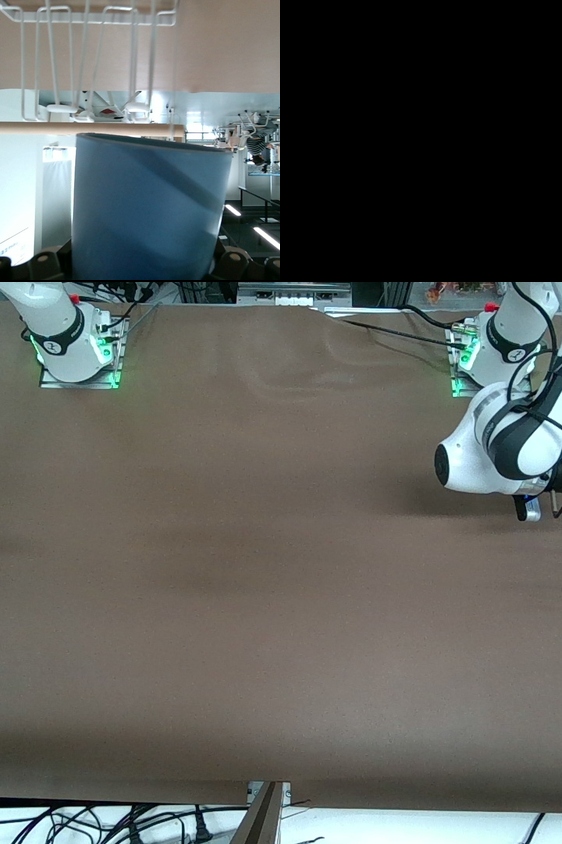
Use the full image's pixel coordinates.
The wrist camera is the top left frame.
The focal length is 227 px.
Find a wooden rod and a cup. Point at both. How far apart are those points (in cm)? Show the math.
Wooden rod: at (74, 128), depth: about 23.8 cm
Cup: at (149, 210), depth: about 8.2 cm
Difference in the image plane: about 9.7 cm
Depth difference = 23.8 - 8.2 = 15.6 cm
Straight-line distance = sqrt(difference in the image plane^2 + depth difference^2) = sqrt(9.7^2 + 15.6^2) = 18.4 cm
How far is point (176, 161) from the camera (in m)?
0.080
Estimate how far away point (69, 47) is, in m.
0.404
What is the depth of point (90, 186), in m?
0.088
